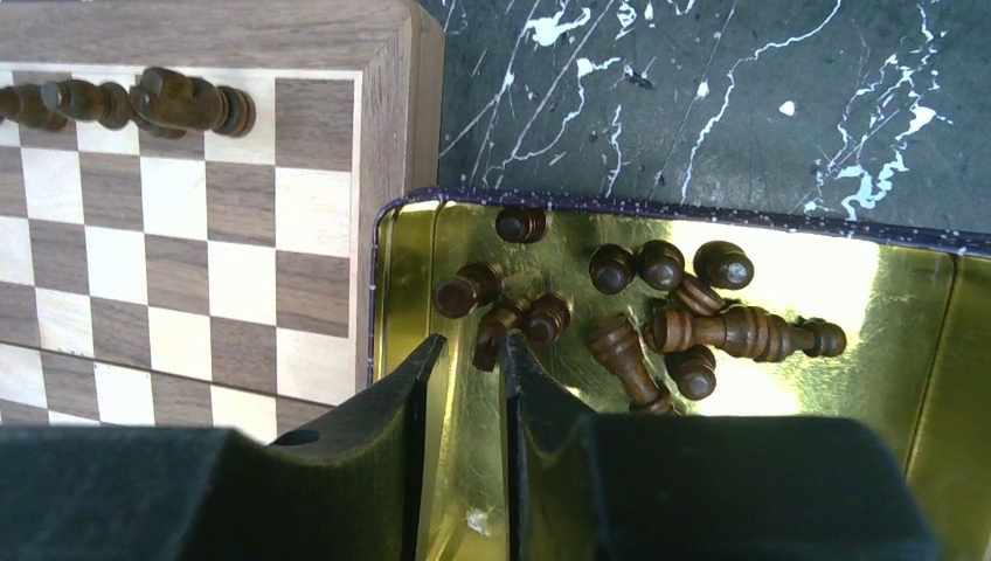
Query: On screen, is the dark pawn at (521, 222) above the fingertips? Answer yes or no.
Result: Yes
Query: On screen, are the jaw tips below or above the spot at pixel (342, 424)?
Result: Above
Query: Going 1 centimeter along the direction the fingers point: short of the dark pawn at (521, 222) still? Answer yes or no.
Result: Yes
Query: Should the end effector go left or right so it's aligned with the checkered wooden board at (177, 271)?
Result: left
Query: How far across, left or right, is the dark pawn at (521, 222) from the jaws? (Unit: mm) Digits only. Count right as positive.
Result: 16
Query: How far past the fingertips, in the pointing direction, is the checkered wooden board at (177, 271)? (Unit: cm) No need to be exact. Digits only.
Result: 5
